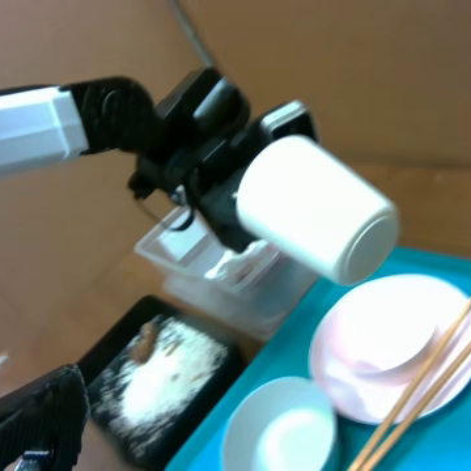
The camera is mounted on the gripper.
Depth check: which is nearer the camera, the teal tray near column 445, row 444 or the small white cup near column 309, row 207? small white cup
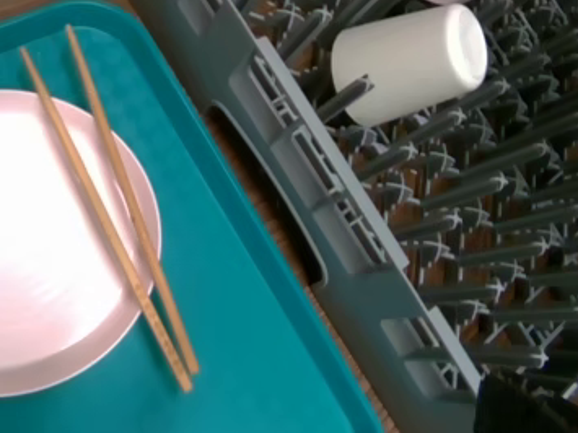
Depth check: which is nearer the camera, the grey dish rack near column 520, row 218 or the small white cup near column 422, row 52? small white cup
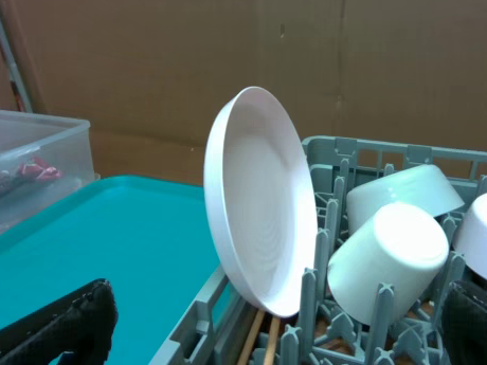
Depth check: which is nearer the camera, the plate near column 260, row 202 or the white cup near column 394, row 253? white cup
